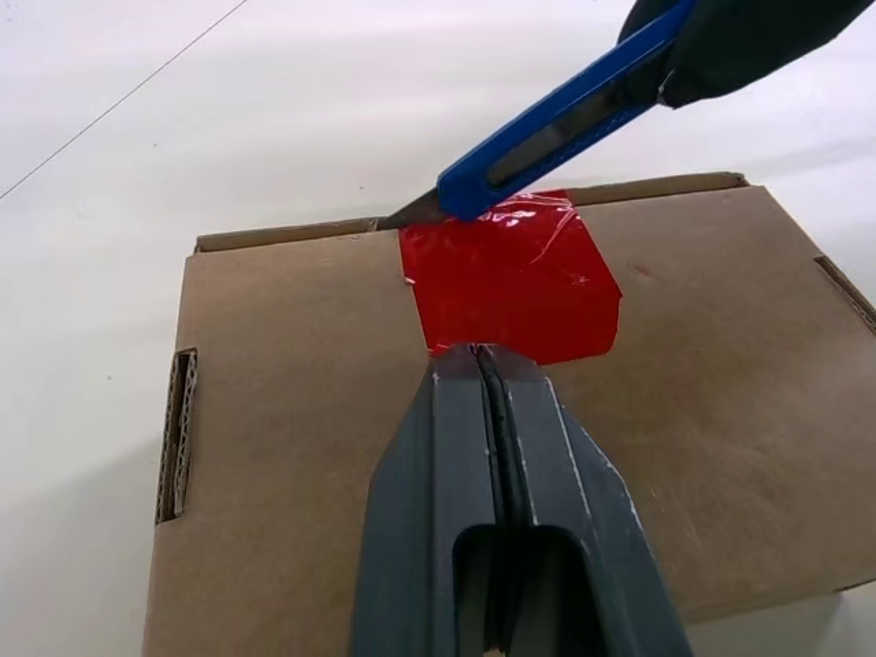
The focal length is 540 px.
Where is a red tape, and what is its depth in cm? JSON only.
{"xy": [518, 279], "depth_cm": 12.0}
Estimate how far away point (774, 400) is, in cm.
10.7
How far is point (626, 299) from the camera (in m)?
0.122
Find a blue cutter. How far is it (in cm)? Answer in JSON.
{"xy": [589, 108], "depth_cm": 11.3}
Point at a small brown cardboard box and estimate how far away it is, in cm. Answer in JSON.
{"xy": [728, 404], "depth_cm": 10.7}
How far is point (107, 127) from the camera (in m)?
0.256
